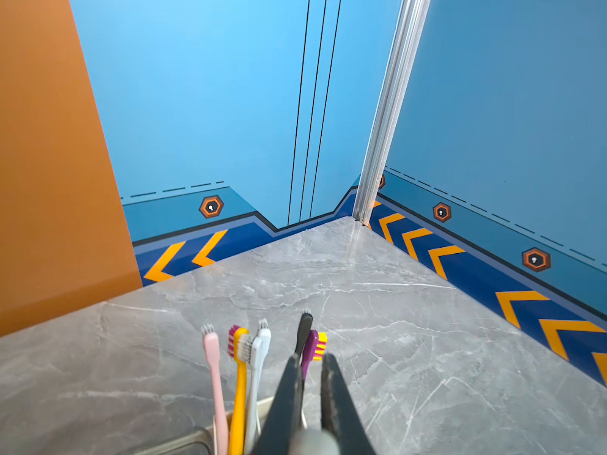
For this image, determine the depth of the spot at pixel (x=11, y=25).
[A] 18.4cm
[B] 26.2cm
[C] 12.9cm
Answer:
B
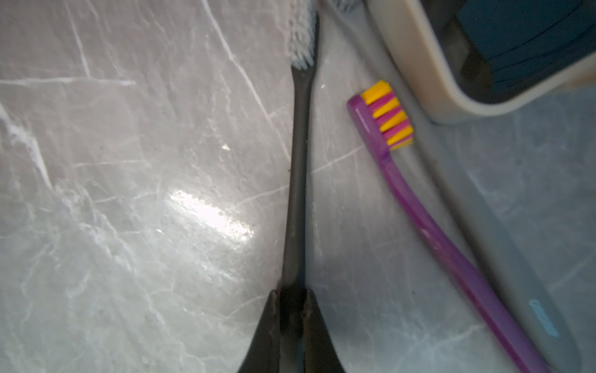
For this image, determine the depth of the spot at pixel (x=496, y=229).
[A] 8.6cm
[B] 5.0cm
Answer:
A
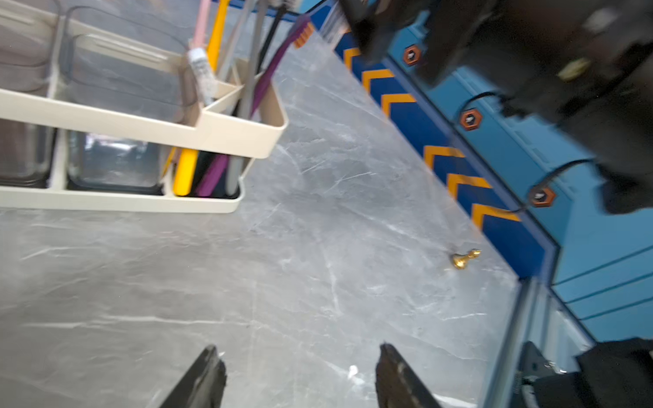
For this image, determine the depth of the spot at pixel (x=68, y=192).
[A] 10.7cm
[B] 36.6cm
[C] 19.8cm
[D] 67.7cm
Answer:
C
